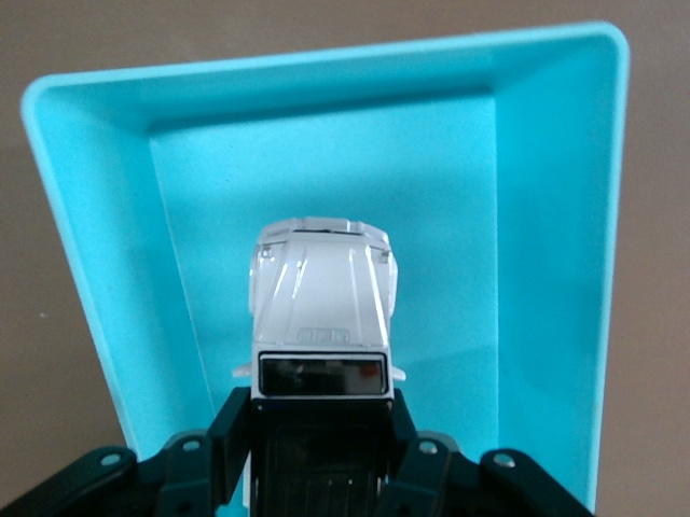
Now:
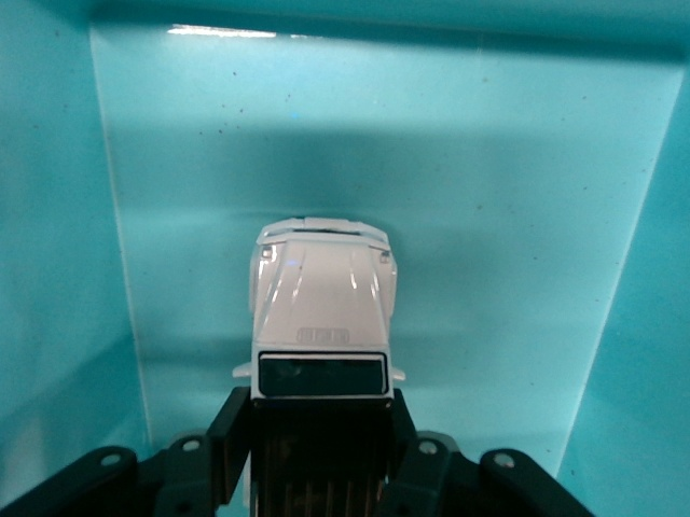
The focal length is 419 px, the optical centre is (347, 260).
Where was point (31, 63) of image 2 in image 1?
[129, 164]
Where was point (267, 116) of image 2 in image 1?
[262, 171]
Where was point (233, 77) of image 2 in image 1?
[238, 150]
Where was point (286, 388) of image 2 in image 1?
moved
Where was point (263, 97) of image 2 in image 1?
[258, 159]
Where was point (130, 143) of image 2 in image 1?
[179, 201]
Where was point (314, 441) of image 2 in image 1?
moved
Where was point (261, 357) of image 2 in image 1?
moved
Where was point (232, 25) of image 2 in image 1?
[233, 120]
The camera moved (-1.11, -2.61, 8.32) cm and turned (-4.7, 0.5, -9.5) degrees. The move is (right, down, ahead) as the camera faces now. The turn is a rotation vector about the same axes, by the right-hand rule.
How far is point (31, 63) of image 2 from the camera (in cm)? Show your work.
In image 1: (129, 164)
Lens distortion: small
Without the rotation = (129, 164) rotated by (4.7, -0.5, 9.5) degrees = (141, 90)
Shift in x = 141 - 31 = 110 px
Pixels from centre = 141 - 347 = -206 px
Depth = (focal length · move right - pixels from centre · move ahead) / shift = (419 · (-1.11) - (-206) · 8.32) / 110 = (-465.09 - (-1713.92)) / 110 = 1248.83 / 110 = 11.4 cm
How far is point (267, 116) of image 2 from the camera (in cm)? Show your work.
In image 1: (262, 171)
Lens distortion: small
Without the rotation = (262, 171) rotated by (4.7, -0.5, 9.5) degrees = (275, 121)
Shift in x = 275 - 267 = 8 px, too small to triangulate
Estimated depth ≈ 15.2 cm
